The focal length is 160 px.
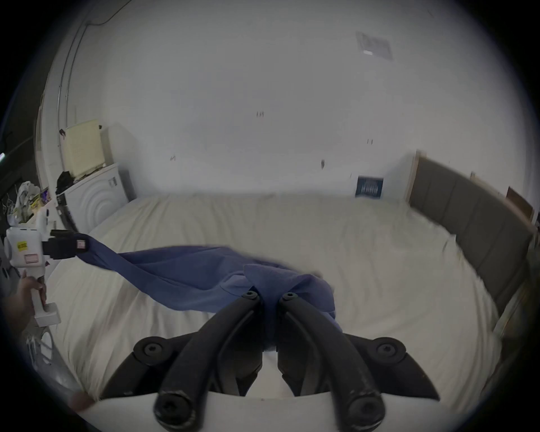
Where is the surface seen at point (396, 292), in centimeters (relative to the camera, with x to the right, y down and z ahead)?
(32.4, 19.6, 29.5)

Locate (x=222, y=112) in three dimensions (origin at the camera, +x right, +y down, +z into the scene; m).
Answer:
(-0.259, -0.571, 0.743)

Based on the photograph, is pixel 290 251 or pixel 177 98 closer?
pixel 290 251

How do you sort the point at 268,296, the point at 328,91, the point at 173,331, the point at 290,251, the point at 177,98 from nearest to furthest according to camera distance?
1. the point at 268,296
2. the point at 173,331
3. the point at 290,251
4. the point at 328,91
5. the point at 177,98

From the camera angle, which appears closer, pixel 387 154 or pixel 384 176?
pixel 387 154

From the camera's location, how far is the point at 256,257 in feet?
1.518

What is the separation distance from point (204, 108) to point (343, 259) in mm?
1001

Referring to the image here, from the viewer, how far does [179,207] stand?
0.789 meters

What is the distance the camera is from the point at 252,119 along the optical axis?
29.42 inches

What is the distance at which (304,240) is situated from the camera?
0.517 meters

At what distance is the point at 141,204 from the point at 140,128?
583 millimetres

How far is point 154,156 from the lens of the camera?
36.27 inches

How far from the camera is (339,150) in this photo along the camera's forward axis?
0.763 meters

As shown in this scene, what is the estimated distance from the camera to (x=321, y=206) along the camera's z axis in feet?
2.366

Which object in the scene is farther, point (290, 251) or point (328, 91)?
point (328, 91)

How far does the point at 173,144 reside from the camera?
0.864 meters

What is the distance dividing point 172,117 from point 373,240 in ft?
4.101

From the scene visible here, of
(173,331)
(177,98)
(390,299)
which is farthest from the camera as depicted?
(177,98)

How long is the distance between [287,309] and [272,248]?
42.1cm

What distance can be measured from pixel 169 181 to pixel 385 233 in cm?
131.9

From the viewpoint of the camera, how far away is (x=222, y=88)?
26.31 inches

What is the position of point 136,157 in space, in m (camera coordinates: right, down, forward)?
(-1.076, -0.475, 0.939)

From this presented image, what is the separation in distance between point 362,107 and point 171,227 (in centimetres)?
110.4
